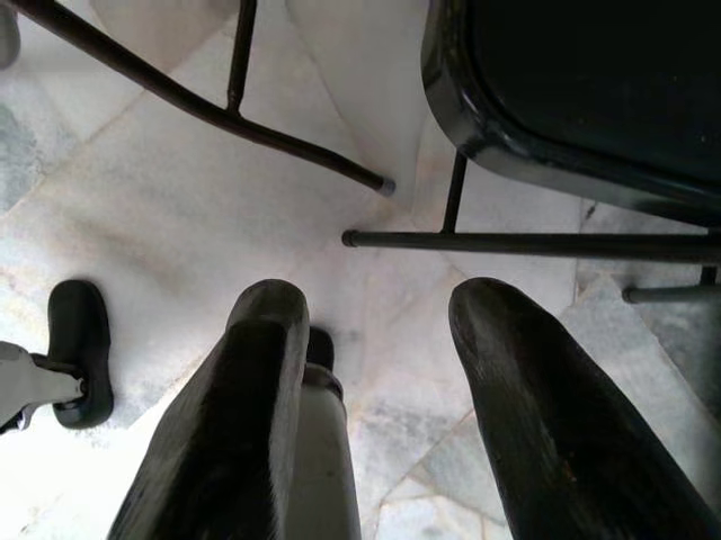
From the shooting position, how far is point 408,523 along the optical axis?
637 millimetres

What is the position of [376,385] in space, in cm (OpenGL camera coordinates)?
(2.0, -16.8, -63.5)

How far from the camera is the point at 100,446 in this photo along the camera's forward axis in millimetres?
615

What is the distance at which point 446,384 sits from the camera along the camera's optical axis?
0.64 m

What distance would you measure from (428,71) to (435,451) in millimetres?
542

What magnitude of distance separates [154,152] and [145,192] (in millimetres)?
56

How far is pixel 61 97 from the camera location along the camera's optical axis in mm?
611

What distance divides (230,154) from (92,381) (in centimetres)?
34.4

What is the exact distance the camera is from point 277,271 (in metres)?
0.63

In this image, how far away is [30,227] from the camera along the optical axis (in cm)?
61.9

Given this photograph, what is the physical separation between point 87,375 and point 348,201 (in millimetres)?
404

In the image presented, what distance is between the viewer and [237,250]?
0.62m

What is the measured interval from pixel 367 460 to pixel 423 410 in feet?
0.34

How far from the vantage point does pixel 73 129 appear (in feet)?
2.01

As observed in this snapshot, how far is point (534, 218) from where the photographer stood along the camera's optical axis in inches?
25.34

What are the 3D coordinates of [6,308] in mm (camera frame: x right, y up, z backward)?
(-484, -60, -616)

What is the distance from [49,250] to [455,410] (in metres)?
0.60

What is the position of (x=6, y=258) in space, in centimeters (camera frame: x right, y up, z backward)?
(-48.3, 0.9, -61.5)
